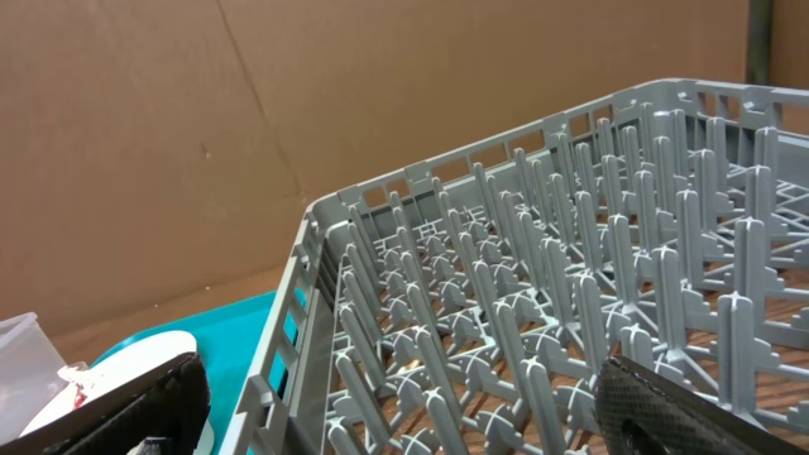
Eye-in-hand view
Sideways, where's the grey dish rack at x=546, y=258 compared to the fingertips? I need it in m. Roughly is fine.
Answer: right by 0.11 m
Project the fingertip-to-grey dish rack vector onto the approach axis: how long is it? I need it in m. Roughly is fine.
Answer: 0.19 m
